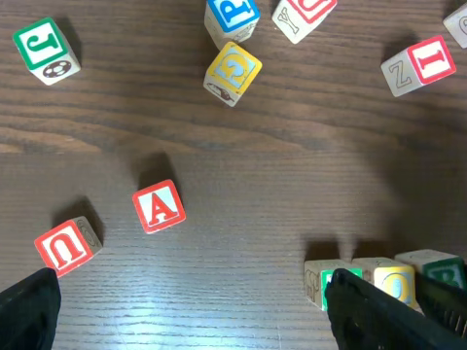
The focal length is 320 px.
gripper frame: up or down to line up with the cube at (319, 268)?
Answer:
down
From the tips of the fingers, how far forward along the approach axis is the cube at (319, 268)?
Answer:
approx. 10.4 cm
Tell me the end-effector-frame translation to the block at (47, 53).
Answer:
9.9 cm left, 5.2 cm up, 16.1 cm forward
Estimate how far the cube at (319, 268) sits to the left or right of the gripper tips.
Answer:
9.3 cm right
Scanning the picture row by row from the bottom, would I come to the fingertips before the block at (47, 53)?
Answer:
yes
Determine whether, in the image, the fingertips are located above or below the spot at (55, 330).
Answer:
above
